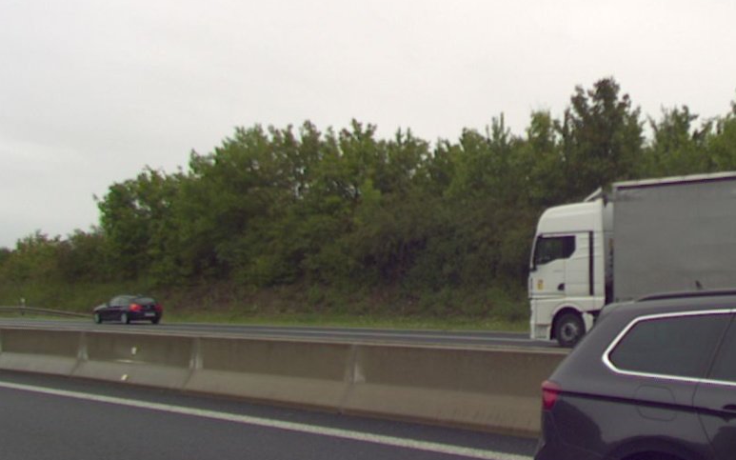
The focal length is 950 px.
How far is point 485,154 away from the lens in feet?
155

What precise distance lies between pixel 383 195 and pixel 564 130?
10.9 meters

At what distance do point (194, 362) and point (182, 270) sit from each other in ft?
160

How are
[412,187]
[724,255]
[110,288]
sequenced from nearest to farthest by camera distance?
1. [724,255]
2. [412,187]
3. [110,288]

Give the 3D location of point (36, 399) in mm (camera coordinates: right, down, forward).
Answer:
(-4703, 2385, 14385)

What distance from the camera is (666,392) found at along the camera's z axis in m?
4.29

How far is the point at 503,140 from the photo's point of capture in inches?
1851

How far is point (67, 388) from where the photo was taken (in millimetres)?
15515

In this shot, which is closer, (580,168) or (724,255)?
(724,255)

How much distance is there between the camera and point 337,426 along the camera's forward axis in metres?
10.6

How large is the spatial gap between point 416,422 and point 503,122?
3851cm

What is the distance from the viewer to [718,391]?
409cm

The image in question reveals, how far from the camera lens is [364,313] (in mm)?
45749

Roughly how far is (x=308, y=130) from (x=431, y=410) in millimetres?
47915

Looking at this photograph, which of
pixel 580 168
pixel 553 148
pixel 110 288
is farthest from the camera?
pixel 110 288

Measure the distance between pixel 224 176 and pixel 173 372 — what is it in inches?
1815

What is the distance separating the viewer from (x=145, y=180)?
7209 centimetres

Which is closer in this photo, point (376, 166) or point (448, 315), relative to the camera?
point (448, 315)

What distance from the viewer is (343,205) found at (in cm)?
5375

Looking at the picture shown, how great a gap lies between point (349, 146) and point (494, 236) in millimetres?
15337

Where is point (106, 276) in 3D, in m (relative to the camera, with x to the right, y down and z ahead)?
(-17.75, 3.17, 68.58)

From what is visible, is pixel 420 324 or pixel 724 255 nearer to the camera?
pixel 724 255

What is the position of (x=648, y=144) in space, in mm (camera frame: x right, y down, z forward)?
(14543, -4375, 47953)
